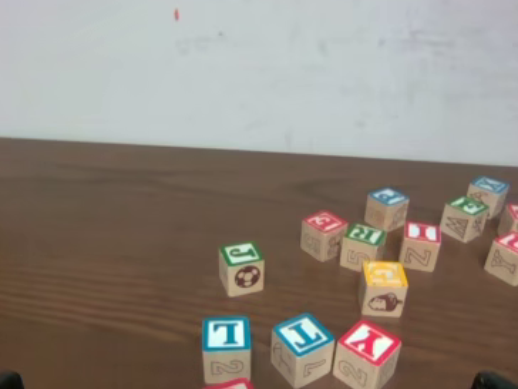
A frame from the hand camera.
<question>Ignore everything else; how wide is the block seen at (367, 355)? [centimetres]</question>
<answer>3.7 cm.</answer>
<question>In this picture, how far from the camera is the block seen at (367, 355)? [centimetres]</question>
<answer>28.0 cm.</answer>
